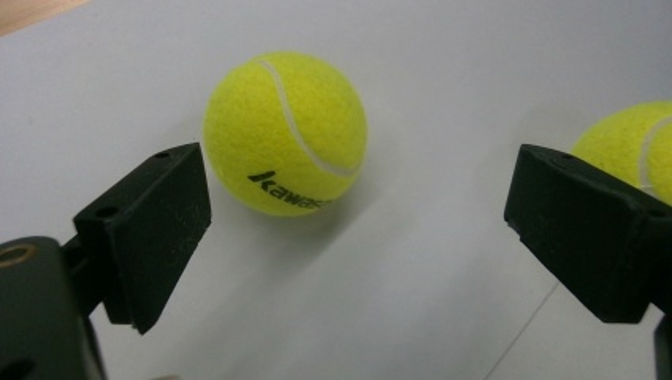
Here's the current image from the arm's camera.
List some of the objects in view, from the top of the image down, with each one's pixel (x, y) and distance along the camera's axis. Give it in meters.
1. yellow tennis ball: [286, 133], 0.114 m
2. yellow tennis ball: [633, 144], 0.134 m

